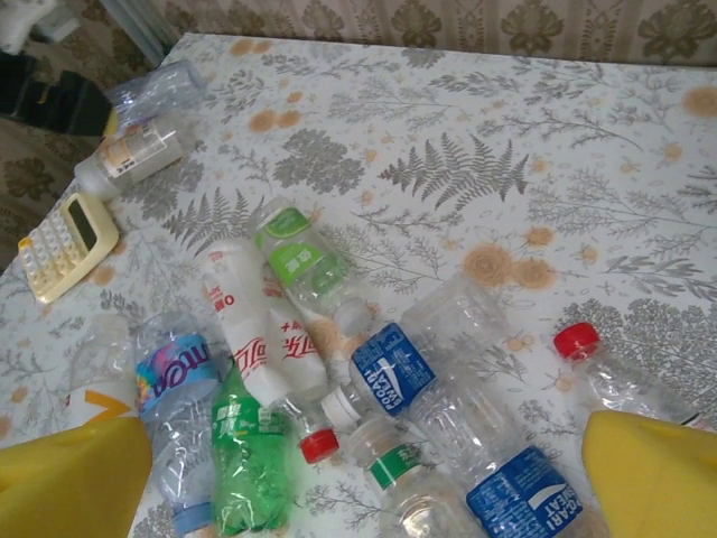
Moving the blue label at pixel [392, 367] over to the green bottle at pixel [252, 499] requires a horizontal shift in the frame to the left.
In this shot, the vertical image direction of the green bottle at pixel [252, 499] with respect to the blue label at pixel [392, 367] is down.
